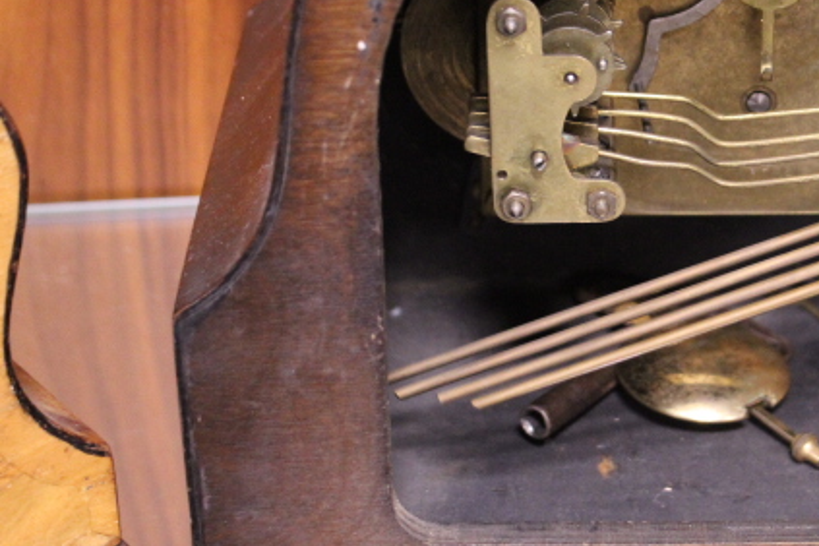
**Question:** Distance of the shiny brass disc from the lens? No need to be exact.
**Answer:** 621 mm

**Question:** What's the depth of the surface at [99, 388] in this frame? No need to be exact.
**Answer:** 630 mm

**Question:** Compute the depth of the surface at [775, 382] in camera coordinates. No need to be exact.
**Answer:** 624 mm

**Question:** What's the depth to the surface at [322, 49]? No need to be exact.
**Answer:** 494 mm

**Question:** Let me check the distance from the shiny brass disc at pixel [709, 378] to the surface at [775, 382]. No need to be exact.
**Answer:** 15 mm

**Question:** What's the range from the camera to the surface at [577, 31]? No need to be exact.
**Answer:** 562 mm

